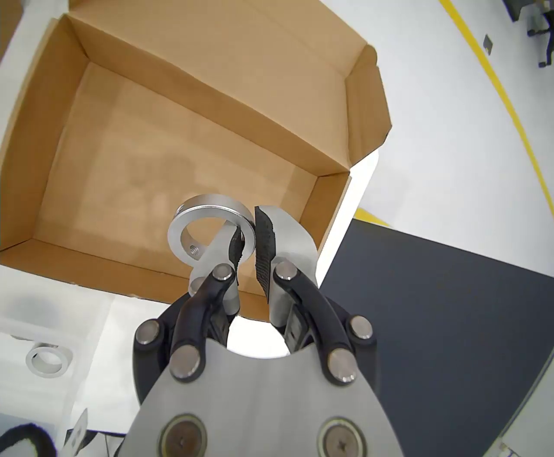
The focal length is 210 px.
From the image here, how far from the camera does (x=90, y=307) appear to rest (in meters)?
0.254

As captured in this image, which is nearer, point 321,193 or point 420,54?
point 321,193

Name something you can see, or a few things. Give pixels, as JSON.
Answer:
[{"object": "held ring", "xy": [216, 204]}]

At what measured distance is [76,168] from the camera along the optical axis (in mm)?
219

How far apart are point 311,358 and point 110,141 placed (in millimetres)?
278

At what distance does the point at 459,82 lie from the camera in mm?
1270

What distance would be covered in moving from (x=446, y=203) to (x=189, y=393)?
211.8 cm

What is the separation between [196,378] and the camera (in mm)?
55

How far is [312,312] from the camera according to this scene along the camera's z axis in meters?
0.074

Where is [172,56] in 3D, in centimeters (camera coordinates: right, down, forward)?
(-8.0, -14.5, 17.4)

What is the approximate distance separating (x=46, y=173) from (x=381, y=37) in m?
1.535

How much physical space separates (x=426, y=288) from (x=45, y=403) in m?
0.910

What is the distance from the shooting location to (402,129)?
1239 mm

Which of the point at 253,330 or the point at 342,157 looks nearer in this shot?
the point at 342,157

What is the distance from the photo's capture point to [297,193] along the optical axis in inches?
12.12

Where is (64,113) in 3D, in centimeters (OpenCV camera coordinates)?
(-20.3, -11.1, 20.1)

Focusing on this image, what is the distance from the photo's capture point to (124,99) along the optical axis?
220 mm
